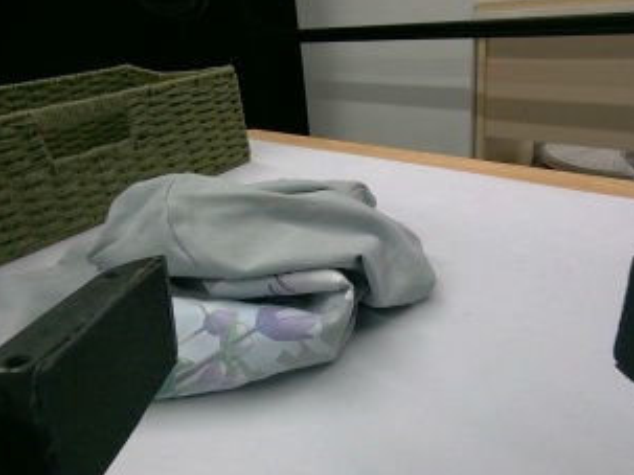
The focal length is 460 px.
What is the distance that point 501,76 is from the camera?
4.535 ft

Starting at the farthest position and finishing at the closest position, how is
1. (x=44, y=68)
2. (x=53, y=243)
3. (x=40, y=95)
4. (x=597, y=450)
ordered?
(x=44, y=68)
(x=40, y=95)
(x=53, y=243)
(x=597, y=450)

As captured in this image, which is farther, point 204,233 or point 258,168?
point 258,168

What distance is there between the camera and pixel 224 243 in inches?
9.91

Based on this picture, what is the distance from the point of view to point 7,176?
0.42 m

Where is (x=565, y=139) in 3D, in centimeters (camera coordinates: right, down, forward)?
(75.5, -29.9, 131.8)

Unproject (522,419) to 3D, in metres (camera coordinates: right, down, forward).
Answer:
(0.094, 0.083, 0.199)

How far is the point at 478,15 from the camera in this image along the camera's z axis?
1.32 metres

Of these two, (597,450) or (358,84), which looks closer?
(597,450)

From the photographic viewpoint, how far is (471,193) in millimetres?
424

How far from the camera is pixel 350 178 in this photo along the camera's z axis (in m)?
0.50

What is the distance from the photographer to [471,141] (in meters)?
1.50

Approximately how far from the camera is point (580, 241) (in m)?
0.32

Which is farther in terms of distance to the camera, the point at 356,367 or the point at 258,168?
the point at 258,168

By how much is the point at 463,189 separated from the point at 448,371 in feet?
0.80

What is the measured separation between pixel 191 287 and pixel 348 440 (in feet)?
0.41

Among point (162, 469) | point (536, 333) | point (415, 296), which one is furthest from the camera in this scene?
point (415, 296)

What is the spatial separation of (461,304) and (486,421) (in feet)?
0.29

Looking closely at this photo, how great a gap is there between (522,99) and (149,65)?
117.9 centimetres

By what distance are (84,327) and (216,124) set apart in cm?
51.6

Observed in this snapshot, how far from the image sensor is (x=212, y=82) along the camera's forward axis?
0.54m

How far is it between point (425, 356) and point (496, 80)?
1382 millimetres

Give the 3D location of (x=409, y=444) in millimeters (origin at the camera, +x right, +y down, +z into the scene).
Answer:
(41, 92, 198)
